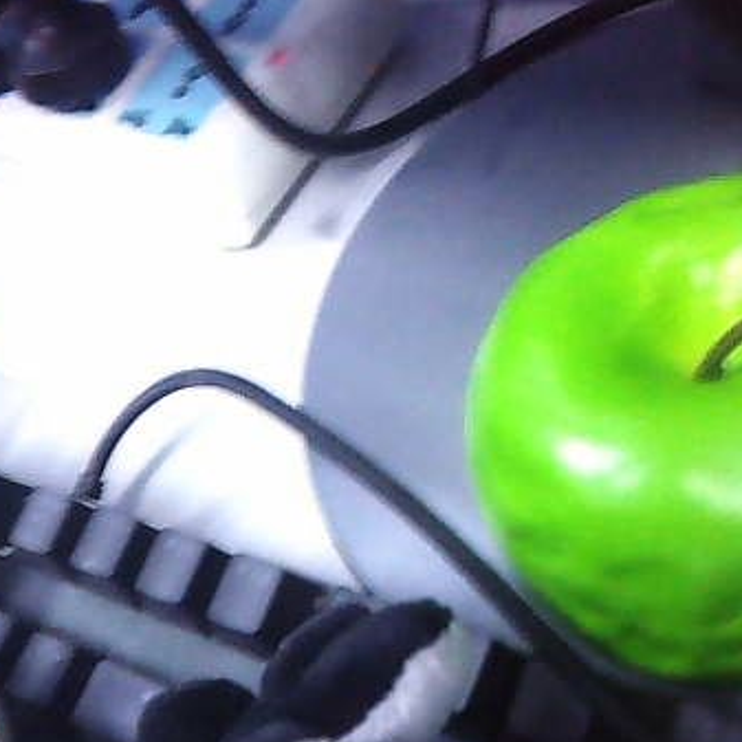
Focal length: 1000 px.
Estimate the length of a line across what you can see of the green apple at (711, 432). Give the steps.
Physical size ≈ 7.6 cm
Endpoints: (711, 179), (711, 679)
Apparent size = 679 - 179 = 500 px
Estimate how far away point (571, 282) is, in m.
0.16
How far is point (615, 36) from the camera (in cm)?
26.9
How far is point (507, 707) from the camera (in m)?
0.17
